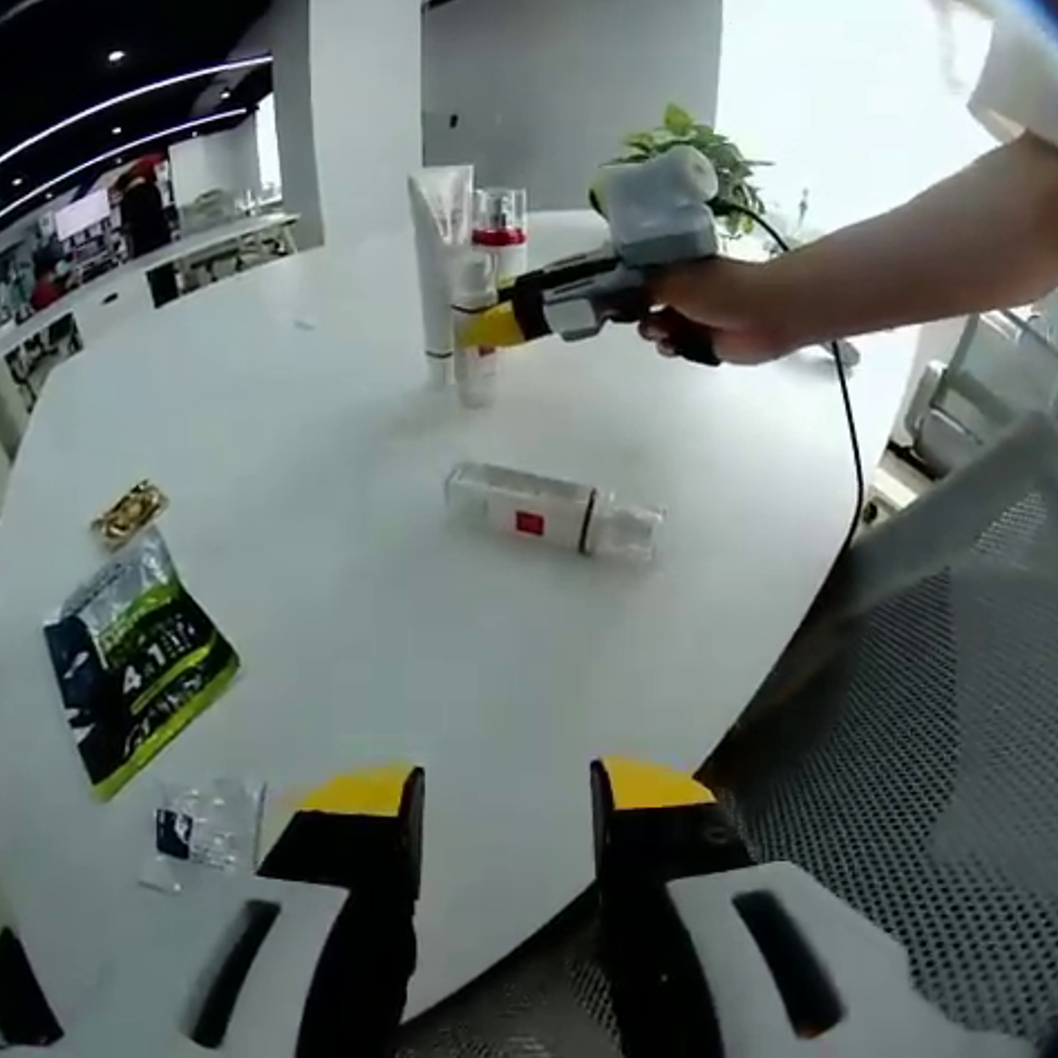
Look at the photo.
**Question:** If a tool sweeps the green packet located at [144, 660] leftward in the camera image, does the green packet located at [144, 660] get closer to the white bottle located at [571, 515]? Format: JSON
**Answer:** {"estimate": "no"}

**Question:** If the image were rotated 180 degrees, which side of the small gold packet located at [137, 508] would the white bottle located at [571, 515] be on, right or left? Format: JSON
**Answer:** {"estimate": "left"}

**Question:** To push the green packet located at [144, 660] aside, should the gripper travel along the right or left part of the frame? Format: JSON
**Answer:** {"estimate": "left"}

